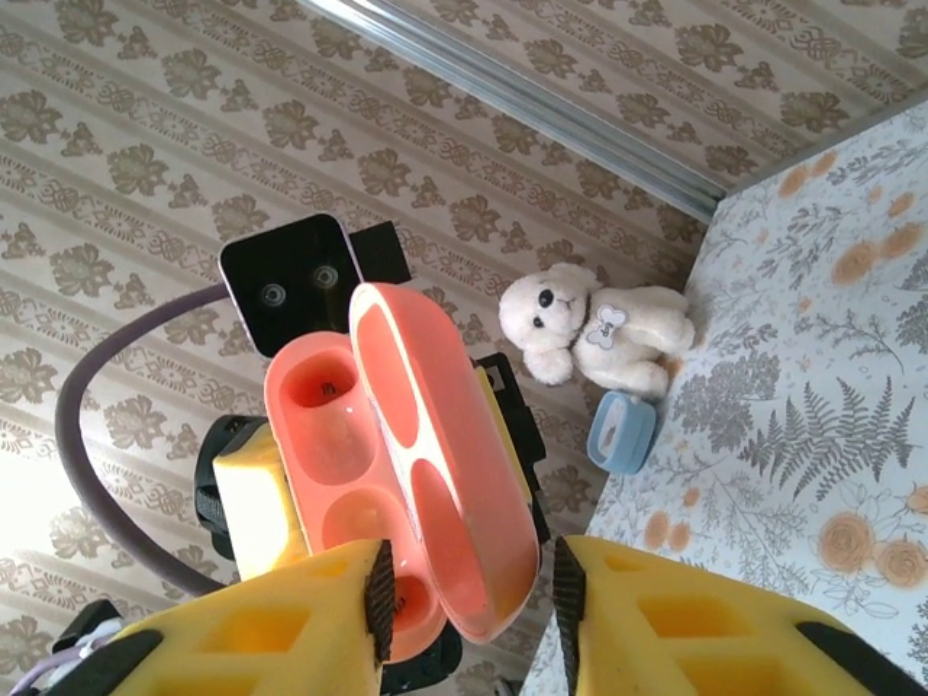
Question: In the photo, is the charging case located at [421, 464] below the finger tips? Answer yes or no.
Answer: No

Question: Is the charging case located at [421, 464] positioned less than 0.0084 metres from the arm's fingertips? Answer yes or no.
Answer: No

